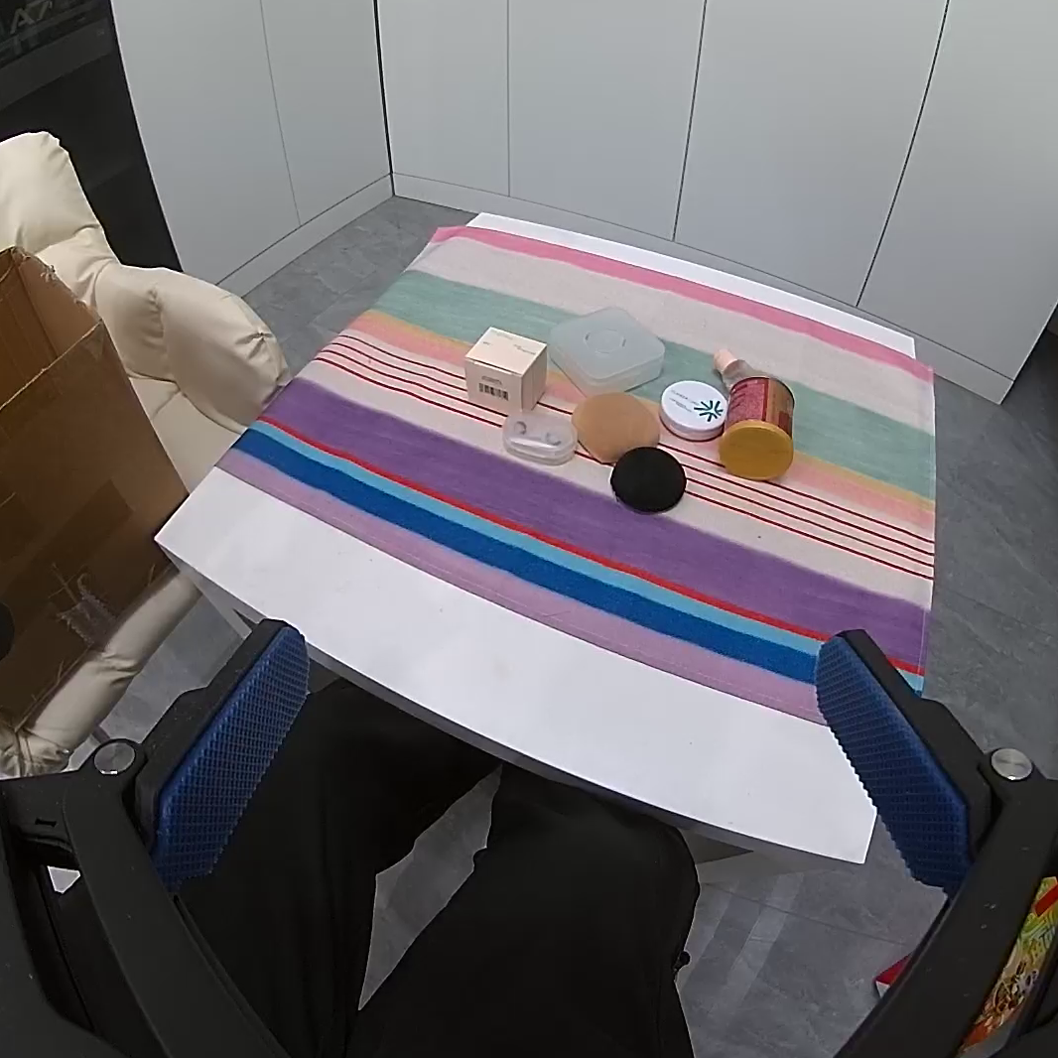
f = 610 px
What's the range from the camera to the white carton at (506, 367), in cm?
45.7 cm
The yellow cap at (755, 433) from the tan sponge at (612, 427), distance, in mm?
110 mm
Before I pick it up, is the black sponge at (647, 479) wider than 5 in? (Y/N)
N
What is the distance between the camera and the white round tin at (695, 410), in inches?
19.1 in
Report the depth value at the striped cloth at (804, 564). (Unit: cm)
40.8 cm
